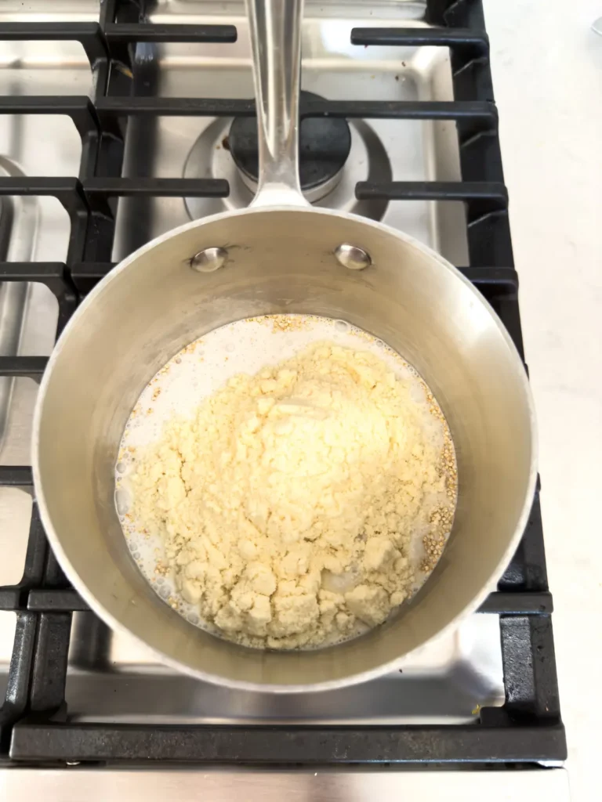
> Between the black grate bar seen at (288, 743) and the burner cap seen at (312, 146), which is further from where the shot was taken?
burner cap
> Next: overall length of the black grate bar seen at (288, 743). [mm] Leave out the unit.
222
> Would you mind estimating how wide the cooking ingredient mound seen at (298, 497) is (mm)? Leave out the unit.
146
> 25 mm wide hole, the burner cap seen at (312, 146) pass or not
(Y/N)
N
> So how far is the burner cap seen at (312, 146) from the cooking ingredient mound seen at (298, 497) (mm)? Leave out the unit.
175
